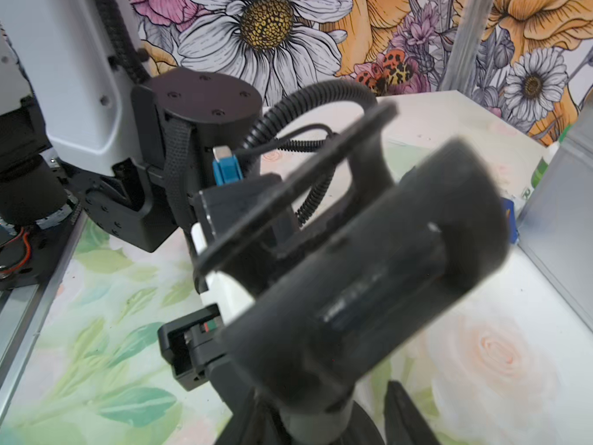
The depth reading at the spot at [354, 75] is 25 in.
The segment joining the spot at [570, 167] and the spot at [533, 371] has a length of 7 in.
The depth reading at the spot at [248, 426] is 3 in.
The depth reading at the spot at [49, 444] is 8 in.
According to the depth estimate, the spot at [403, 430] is 3 in from the camera.
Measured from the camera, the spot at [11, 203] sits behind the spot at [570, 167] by 3 in.
